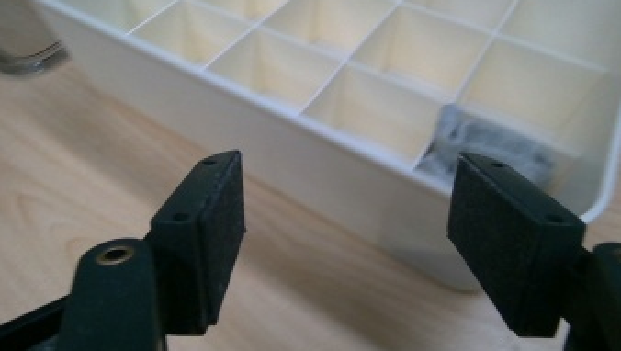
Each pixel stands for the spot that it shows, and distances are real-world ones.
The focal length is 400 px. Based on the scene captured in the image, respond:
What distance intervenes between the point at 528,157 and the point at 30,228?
0.25m

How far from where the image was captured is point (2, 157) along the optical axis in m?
0.24

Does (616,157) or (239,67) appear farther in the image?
(239,67)

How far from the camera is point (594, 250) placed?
6.7 cm

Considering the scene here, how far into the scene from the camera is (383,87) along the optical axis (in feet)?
0.67

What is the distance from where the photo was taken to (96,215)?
214 millimetres

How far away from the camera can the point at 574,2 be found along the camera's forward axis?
23.4cm

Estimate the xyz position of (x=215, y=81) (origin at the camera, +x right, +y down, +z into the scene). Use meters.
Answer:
(-0.037, -0.037, 0.156)

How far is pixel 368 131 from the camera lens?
0.23 metres

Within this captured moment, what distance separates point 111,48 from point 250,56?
7.5 centimetres

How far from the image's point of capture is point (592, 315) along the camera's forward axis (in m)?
0.07

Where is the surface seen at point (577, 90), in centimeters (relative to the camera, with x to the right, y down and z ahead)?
(14.3, -4.5, 21.0)

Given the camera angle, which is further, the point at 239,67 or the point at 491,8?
the point at 491,8

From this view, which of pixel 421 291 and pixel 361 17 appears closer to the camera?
pixel 421 291

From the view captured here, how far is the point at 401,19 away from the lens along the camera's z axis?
0.24 metres

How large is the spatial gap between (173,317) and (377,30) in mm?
200

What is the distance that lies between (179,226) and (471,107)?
0.22m

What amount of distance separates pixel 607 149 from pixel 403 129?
0.09 metres

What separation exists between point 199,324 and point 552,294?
2.58 inches

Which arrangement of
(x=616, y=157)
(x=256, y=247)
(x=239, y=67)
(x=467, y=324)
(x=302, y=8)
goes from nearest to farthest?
(x=616, y=157) → (x=467, y=324) → (x=256, y=247) → (x=239, y=67) → (x=302, y=8)

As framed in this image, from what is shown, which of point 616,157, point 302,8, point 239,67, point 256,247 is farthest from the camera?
point 302,8

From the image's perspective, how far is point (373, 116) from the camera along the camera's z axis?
22.0 centimetres

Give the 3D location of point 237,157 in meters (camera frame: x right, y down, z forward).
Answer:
(-0.018, -0.005, 0.098)
